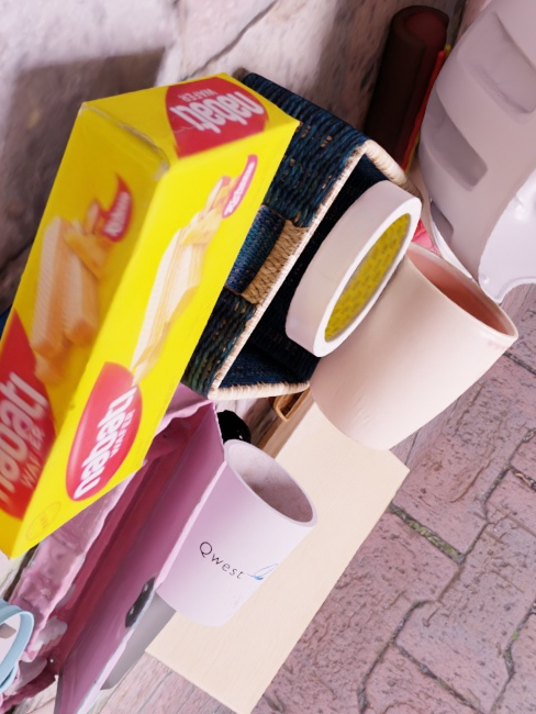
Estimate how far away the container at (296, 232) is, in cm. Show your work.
Endpoints: (277, 84), (216, 401)
Actual span ≈ 17.6 cm
Span in the image = sqrt((277 - 216)^2 + (401 - 84)^2) = 323 px
Focal length ≈ 1010 px
Depth = focal length * actual span / span in the image = 1010 * 17.6 / 323 = 55.0 cm
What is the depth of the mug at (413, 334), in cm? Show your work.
Endpoints: (471, 279), (349, 438)
Actual span ≈ 11.9 cm
Span in the image = sqrt((471 - 349)^2 + (438 - 279)^2) = 200 px
Depth = focal length * actual span / span in the image = 1010 * 11.9 / 200 = 60.1 cm
